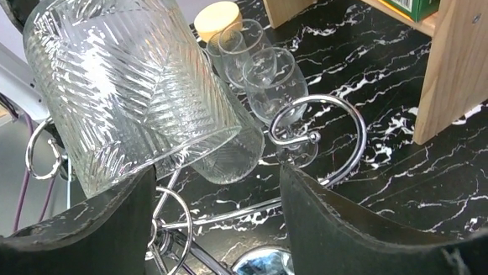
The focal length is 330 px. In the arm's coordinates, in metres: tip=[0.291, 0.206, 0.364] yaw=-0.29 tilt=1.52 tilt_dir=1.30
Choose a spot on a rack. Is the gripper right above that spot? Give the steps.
Rack: pixel (460, 64)
Spot straight below the gripper: (218, 173)
Gap right in the picture ≈ 0.217 m
Gap up in the picture ≈ 0.202 m
Picture right, in the arm's axes = (cos(yaw), sin(yaw)) = (cos(-0.29), sin(-0.29)) = (0.958, -0.286)
Picture up, in the arm's axes = (-sin(yaw), cos(yaw)) = (0.286, 0.958)
Move = gap right × picture right + gap up × picture up = 0.217 × (0.958, -0.286) + 0.202 × (0.286, 0.958) = (0.266, 0.131) m
New position = tip + move = (0.291, 0.206) + (0.266, 0.131) = (0.557, 0.337) m
Distance to move = √(0.266² + 0.131²) = 0.297 m
Lined up (within 0.02 m)? 0.297 ≥ 0.02, so no
